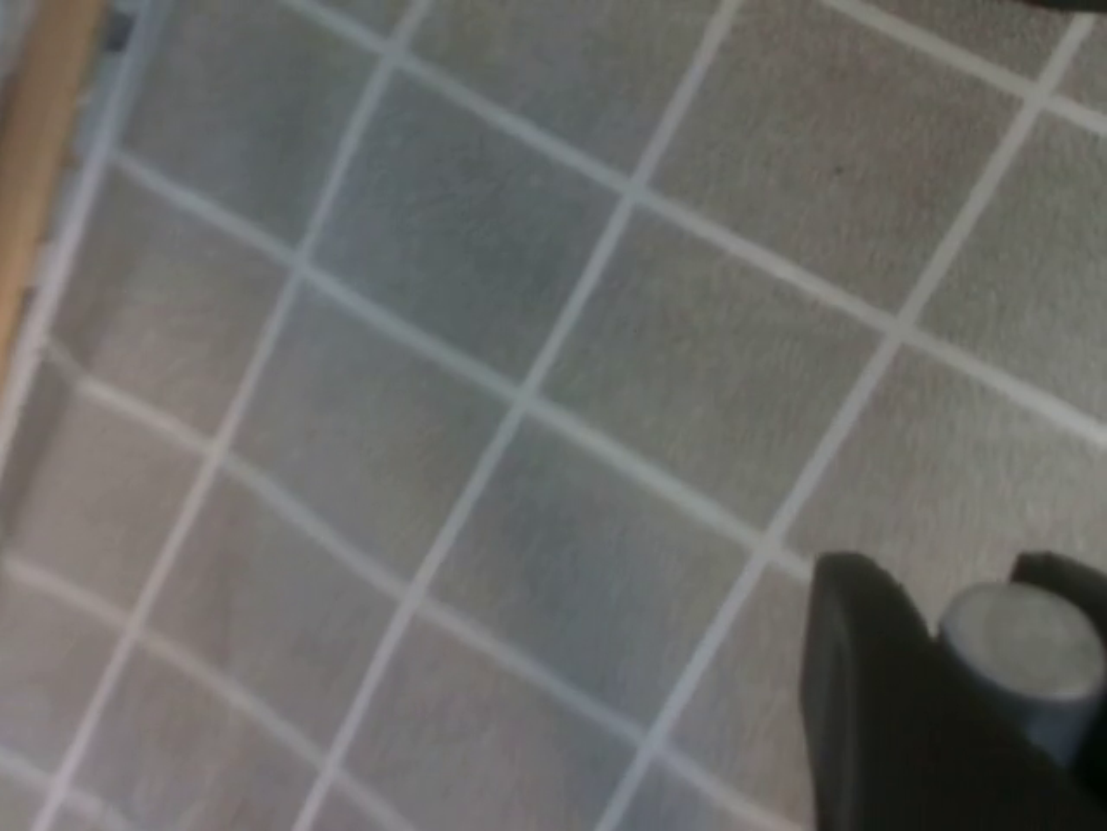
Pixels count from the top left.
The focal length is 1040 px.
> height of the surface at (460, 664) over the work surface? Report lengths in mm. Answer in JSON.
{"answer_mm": 0}
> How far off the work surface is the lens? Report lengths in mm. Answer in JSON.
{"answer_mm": 176}
